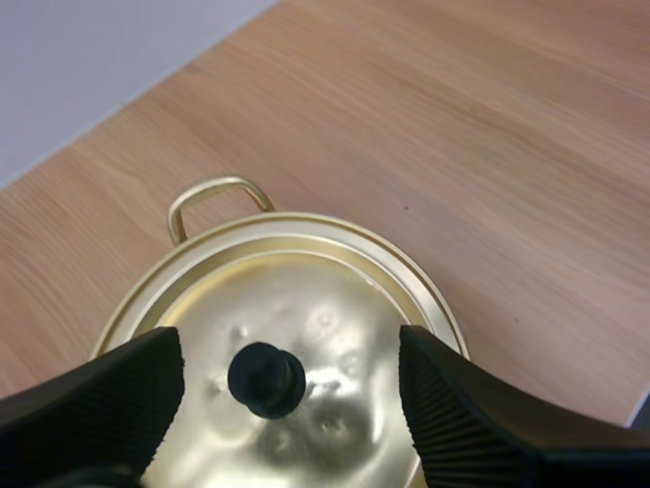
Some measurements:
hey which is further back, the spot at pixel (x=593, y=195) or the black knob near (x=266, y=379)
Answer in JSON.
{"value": "spot at pixel (x=593, y=195)"}
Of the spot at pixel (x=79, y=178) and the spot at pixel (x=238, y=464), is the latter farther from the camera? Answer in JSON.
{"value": false}
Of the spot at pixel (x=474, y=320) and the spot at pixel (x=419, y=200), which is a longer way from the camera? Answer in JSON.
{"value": "spot at pixel (x=419, y=200)"}
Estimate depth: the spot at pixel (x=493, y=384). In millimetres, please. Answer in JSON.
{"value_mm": 78}
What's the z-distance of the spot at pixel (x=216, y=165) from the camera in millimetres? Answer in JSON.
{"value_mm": 325}
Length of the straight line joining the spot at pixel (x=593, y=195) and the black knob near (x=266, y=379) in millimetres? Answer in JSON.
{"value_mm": 266}
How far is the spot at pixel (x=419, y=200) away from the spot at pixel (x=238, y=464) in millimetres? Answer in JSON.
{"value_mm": 207}
